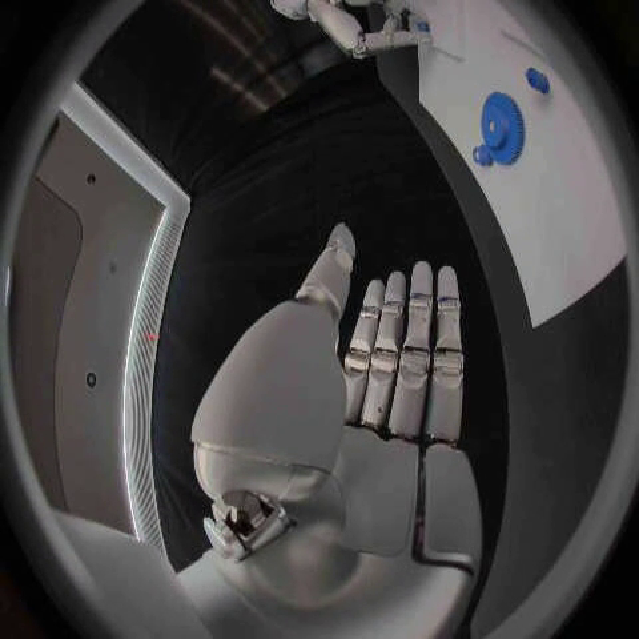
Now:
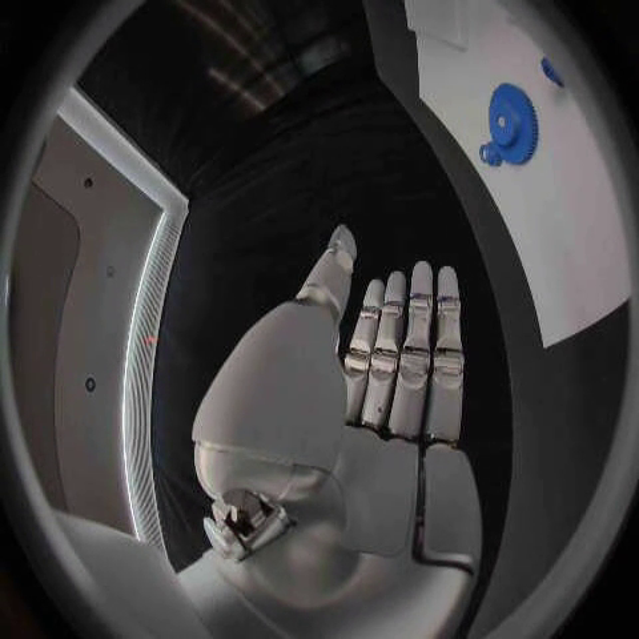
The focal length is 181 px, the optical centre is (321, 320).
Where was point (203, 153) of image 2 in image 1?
[205, 153]
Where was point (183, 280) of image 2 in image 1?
[184, 278]
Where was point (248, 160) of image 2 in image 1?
[250, 160]
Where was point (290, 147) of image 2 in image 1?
[292, 147]
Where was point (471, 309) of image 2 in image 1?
[470, 309]
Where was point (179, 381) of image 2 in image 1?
[179, 378]
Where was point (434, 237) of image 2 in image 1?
[433, 237]
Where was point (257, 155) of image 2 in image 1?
[259, 155]
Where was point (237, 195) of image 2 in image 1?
[239, 194]
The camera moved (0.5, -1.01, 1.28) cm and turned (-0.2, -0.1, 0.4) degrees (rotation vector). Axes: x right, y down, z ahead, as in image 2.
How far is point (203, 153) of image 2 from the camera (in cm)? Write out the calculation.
In image 1: (205, 153)
Lens distortion: too large to triangulate
Depth: about 110.0 cm
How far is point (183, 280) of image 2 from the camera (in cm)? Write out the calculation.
In image 1: (184, 278)
Lens distortion: too large to triangulate
Depth: about 114.2 cm
